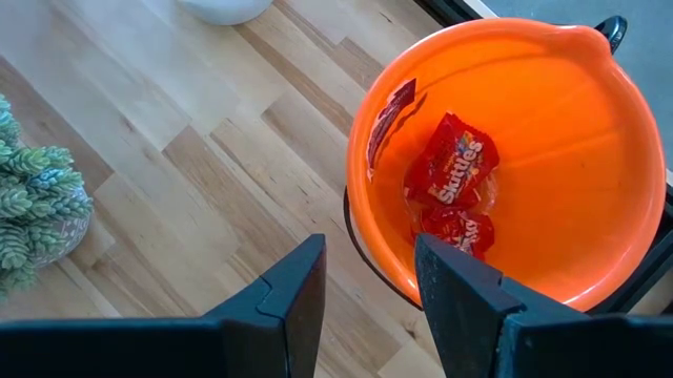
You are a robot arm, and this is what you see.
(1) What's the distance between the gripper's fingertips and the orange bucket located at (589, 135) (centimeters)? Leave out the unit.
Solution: 18.0
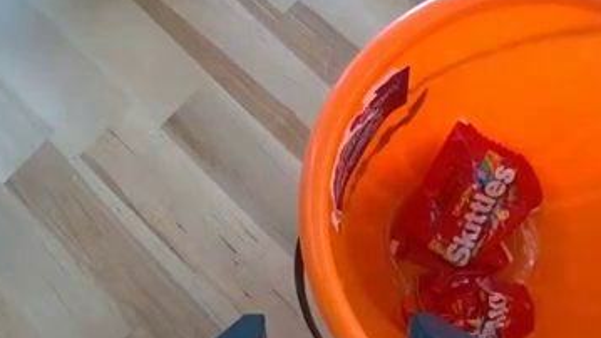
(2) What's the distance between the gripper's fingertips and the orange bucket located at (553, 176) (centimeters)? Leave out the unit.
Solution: 22.2
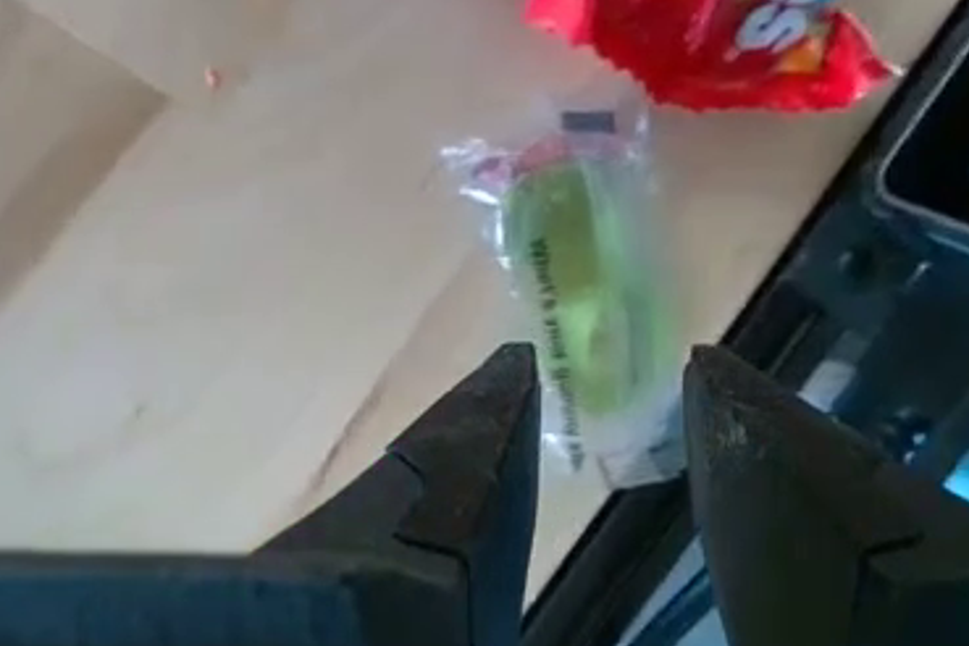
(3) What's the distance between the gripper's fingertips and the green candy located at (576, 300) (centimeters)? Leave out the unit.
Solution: 3.2
